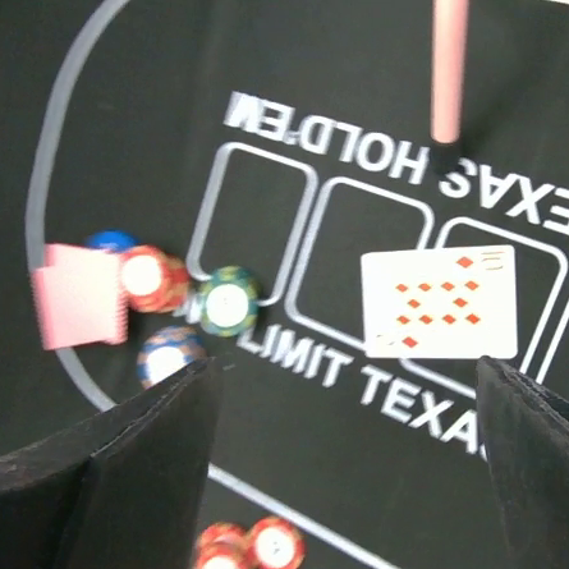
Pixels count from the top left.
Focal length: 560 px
If the robot's rightward approach in the camera view was meant to end in line with the card at [440, 293], which error did it make, overshot or stopped short?
Stopped short.
Taking x to grow rightward, would the offset dx = x_object - x_centre for the card at [440, 293] be positive or negative?
Positive.
